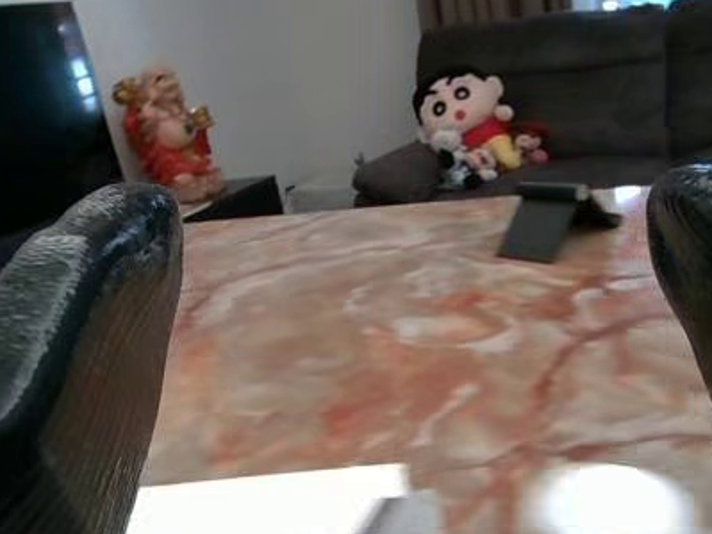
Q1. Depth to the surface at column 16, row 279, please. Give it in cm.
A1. The surface at column 16, row 279 has a depth from the camera of 6.9 centimetres.

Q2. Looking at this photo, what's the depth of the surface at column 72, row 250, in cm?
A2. The distance between the lens and the surface at column 72, row 250 is 7.2 centimetres.

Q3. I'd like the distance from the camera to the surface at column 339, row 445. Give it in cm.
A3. The range from the camera to the surface at column 339, row 445 is 41.2 centimetres.

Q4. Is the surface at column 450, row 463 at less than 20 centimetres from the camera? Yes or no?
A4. No

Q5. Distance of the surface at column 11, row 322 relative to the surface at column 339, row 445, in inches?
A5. Going straight from the surface at column 339, row 445 to the surface at column 11, row 322 covers 14.3 inches.

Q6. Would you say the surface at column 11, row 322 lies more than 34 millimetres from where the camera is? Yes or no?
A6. Yes

